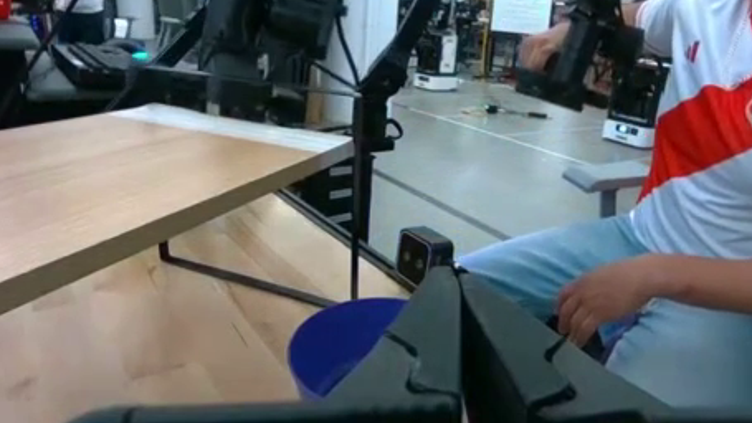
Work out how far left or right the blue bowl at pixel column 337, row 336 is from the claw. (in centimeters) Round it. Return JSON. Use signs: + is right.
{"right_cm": -6}

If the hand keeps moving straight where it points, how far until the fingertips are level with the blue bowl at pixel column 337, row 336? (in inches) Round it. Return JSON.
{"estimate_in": 8}

